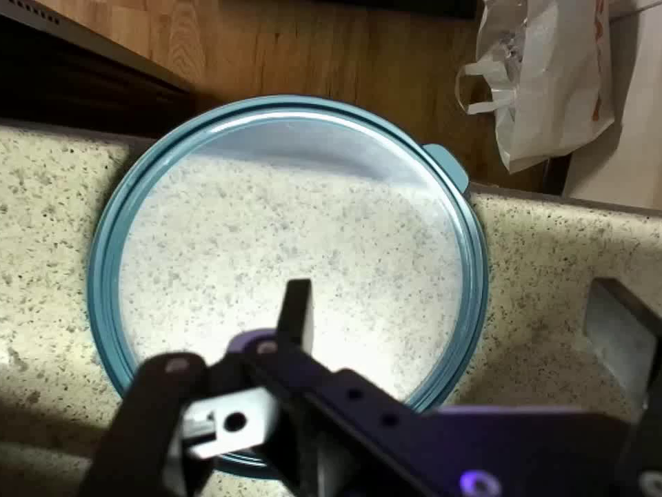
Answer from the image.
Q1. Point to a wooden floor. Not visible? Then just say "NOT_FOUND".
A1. (328, 55)

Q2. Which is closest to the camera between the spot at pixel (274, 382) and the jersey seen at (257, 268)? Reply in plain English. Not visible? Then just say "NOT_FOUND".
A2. NOT_FOUND

